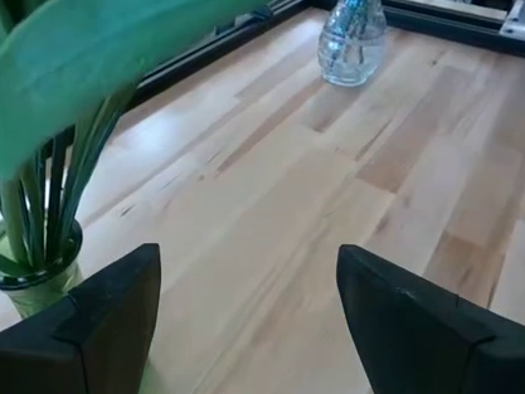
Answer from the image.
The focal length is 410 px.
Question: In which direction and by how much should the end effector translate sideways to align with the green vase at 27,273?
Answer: 7.2 cm to the left.

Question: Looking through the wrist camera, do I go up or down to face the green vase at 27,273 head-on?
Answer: Down.

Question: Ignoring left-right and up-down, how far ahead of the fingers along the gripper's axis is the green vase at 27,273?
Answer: 1.8 cm.

